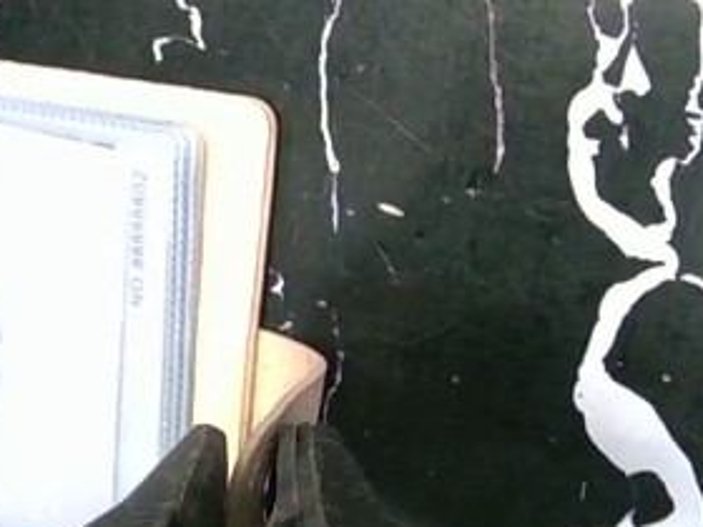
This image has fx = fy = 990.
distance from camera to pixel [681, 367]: 15.7 cm.
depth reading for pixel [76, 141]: 18.0 cm.
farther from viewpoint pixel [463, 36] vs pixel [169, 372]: Pixel [169, 372].
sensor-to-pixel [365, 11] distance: 16.1 cm.
